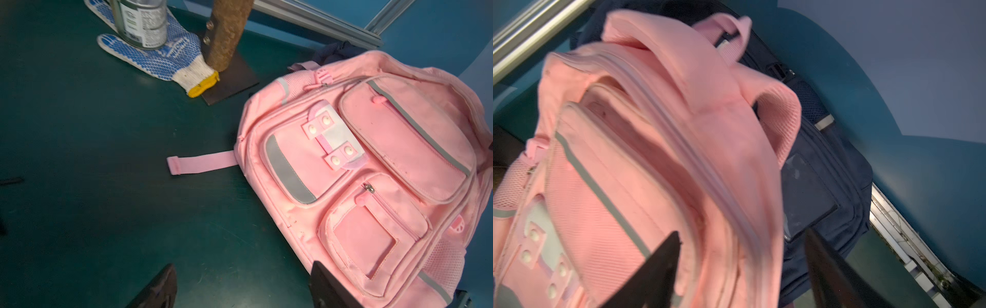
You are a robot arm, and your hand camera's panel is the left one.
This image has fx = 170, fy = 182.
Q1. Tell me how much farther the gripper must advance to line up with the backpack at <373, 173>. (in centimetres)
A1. Roughly 16.8 centimetres

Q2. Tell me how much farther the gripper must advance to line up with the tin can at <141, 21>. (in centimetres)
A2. Roughly 22.0 centimetres

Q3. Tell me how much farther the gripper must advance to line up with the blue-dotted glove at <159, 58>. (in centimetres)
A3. Roughly 24.1 centimetres

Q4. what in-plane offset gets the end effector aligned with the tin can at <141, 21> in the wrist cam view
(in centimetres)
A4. Left by 13.5 centimetres, up by 14.1 centimetres

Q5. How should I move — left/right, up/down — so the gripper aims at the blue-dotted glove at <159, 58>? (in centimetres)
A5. Left by 12.9 centimetres, up by 10.2 centimetres

